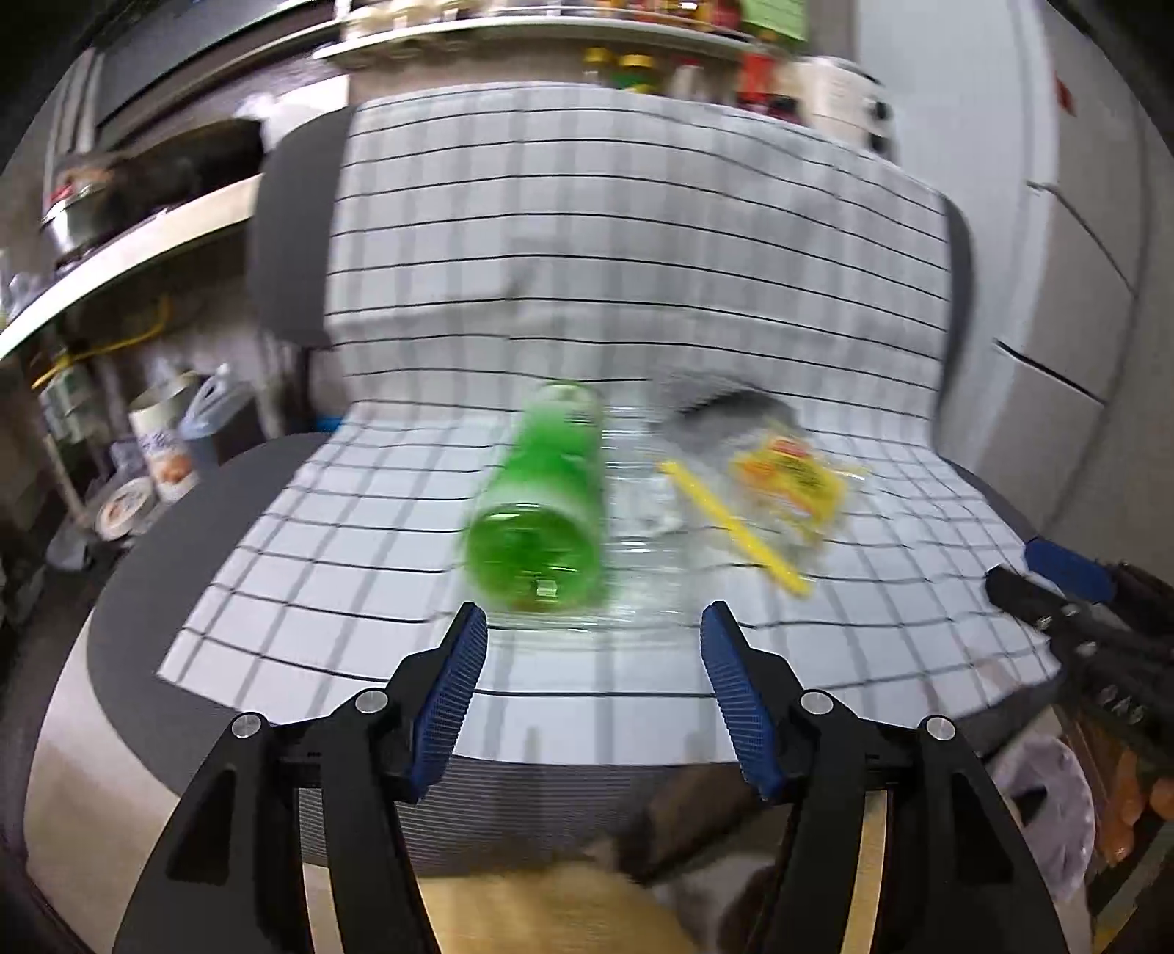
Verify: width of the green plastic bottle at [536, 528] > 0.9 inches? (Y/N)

Y

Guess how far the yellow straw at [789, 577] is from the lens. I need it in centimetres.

23.5 centimetres

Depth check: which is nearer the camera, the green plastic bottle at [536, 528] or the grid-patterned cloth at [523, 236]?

The green plastic bottle

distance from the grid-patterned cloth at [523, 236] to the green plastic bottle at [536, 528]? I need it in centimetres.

27.7 centimetres

